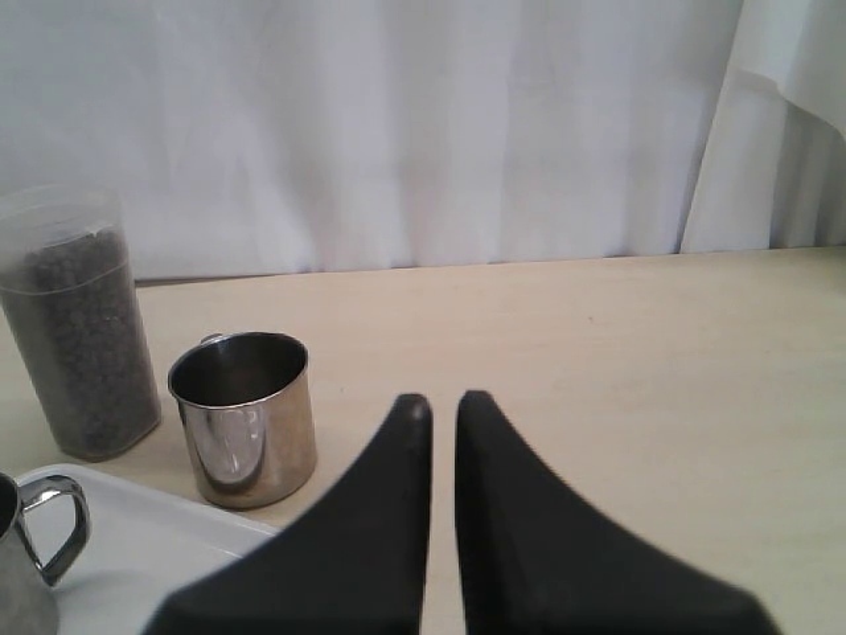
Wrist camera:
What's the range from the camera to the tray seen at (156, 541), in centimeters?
38.2 centimeters
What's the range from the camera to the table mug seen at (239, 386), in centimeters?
44.3 centimeters
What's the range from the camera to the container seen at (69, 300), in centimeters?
39.4 centimeters
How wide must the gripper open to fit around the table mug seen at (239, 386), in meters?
0.076 meters
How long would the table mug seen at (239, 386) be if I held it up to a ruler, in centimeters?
11.1 centimeters
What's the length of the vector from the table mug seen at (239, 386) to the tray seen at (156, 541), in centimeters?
10.6 centimeters
